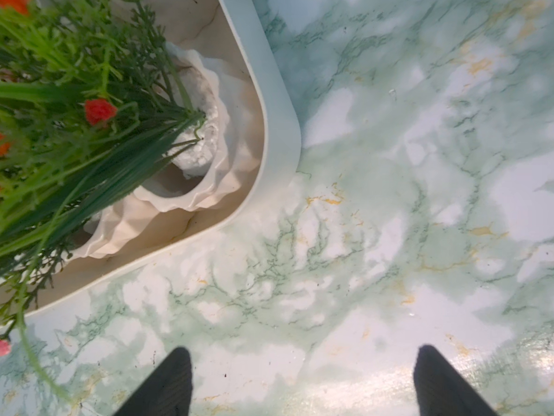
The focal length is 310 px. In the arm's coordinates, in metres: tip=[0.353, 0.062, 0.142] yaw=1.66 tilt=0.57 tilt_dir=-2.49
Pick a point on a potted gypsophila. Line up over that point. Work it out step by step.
Potted gypsophila: pixel (10, 106)
Where the gripper would land: (358, 266)
Offset right in the picture ≈ -0.101 m
Offset up in the picture ≈ 0.077 m
Picture right, in the arm's axes = (cos(yaw), sin(yaw)) = (cos(1.66), sin(1.66)) = (-0.089, 0.996)
Picture up, in the arm's axes = (-sin(yaw), cos(yaw)) = (-0.996, -0.089)
Move = offset right × picture right + offset up × picture up = -0.101 × (-0.089, 0.996) + 0.077 × (-0.996, -0.089) = (-0.068, -0.107) m
Target = tip + move = (0.353, 0.062) + (-0.068, -0.107) = (0.285, -0.045) m
Length of the move = √((-0.068)² + (-0.107)²) = 0.127 m
Already lined up (within 0.02 m)? 0.127 ≥ 0.02, so no
